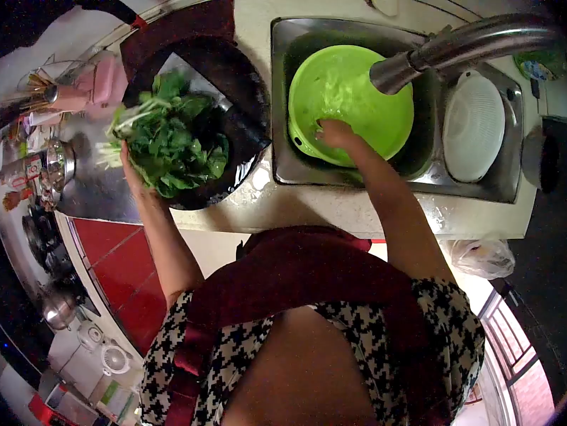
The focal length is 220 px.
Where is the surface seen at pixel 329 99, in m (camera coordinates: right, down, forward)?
(0.118, -0.289, 0.492)

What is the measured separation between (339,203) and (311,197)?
0.06m

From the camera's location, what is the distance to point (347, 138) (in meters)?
0.44

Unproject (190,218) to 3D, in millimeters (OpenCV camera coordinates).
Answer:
(-233, 14, 510)

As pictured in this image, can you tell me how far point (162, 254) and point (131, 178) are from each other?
14.9cm

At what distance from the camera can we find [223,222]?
19.80 inches

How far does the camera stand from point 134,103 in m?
0.33

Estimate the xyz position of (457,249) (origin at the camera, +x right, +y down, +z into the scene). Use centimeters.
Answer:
(51.4, 10.4, 48.3)

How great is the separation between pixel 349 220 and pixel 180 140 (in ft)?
1.19

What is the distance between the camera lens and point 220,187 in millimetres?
419

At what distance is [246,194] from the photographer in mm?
467

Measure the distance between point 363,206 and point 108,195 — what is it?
2.379 feet

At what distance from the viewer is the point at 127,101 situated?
0.34m

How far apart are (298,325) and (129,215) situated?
0.62 metres

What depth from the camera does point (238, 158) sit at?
1.311 ft

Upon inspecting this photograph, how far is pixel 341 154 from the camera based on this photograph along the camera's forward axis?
0.50 m

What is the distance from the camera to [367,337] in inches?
5.96
